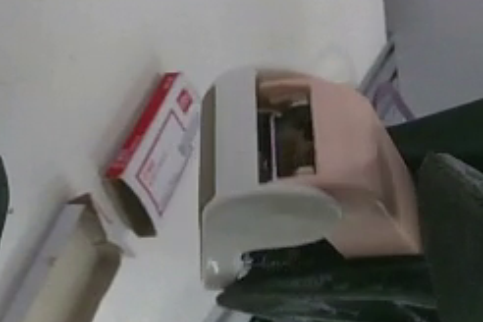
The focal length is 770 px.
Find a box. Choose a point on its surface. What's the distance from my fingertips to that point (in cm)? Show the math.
Where the fingertips would meet: at (205, 166), depth ≈ 14.9 cm
Box: at (146, 173), depth ≈ 32.9 cm
Ahead = object depth - fingertip depth = 32.9 - 14.9 = 18.0 cm
Right of the fingertips ≈ -2.5 cm
Down from the fingertips ≈ 2.5 cm
Distance = √(ahead² + right² + down²) = √(18.0² + (-2.5)² + 2.5²) = 18.3 cm
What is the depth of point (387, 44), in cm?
77.7
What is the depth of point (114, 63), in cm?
33.2
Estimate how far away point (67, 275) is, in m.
0.297
